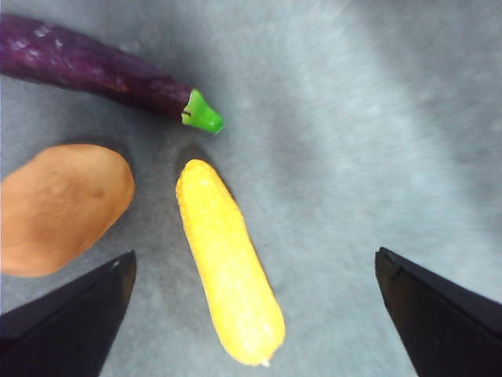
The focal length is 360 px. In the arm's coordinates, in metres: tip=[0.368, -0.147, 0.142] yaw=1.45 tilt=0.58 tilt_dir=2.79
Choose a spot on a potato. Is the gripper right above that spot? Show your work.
Potato: pixel (61, 199)
Where the gripper would land: (235, 262)
Offset right in the picture ≈ -0.096 m
Offset up in the picture ≈ 0.035 m
Picture right, in the arm's axes = (cos(yaw), sin(yaw)) = (cos(1.45), sin(1.45)) = (0.121, 0.993)
Picture up, in the arm's axes = (-sin(yaw), cos(yaw)) = (-0.993, 0.121)
Move = offset right * picture right + offset up * picture up = -0.096 * (0.121, 0.993) + 0.035 * (-0.993, 0.121) = (-0.046, -0.091) m
Target = tip + move = (0.368, -0.147) + (-0.046, -0.091) = (0.322, -0.238) m
Length of the move = sqrt((-0.046)^2 + (-0.091)^2) = 0.102 m
Lined up (within 0.02 m)? 0.102 >= 0.02, so no
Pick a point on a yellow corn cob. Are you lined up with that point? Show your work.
Yellow corn cob: pixel (246, 316)
Where the gripper would land: (235, 262)
Offset right in the picture ≈ 0.007 m
Offset up in the picture ≈ -0.030 m
Picture right, in the arm's axes = (cos(yaw), sin(yaw)) = (cos(1.45), sin(1.45)) = (0.121, 0.993)
Picture up, in the arm's axes = (-sin(yaw), cos(yaw)) = (-0.993, 0.121)
Move = offset right * picture right + offset up * picture up = 0.007 * (0.121, 0.993) + (-0.030) * (-0.993, 0.121) = (0.031, 0.003) m
Target = tip + move = (0.368, -0.147) + (0.031, 0.003) = (0.399, -0.144) m
Length of the move = sqrt(0.031^2 + 0.003^2) = 0.031 m
Lined up (within 0.02 m)? 0.031 >= 0.02, so no
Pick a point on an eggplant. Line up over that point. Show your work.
Eggplant: pixel (42, 53)
Where the gripper would land: (235, 262)
Offset right in the picture ≈ -0.123 m
Offset up in the picture ≈ 0.130 m
Picture right, in the arm's axes = (cos(yaw), sin(yaw)) = (cos(1.45), sin(1.45)) = (0.121, 0.993)
Picture up, in the arm's axes = (-sin(yaw), cos(yaw)) = (-0.993, 0.121)
Move = offset right * picture right + offset up * picture up = -0.123 * (0.121, 0.993) + 0.130 * (-0.993, 0.121) = (-0.144, -0.106) m
Target = tip + move = (0.368, -0.147) + (-0.144, -0.106) = (0.224, -0.253) m
Length of the move = sqrt((-0.144)^2 + (-0.106)^2) = 0.179 m
Lined up before moving (within 0.02 m)? 0.179 >= 0.02, so no
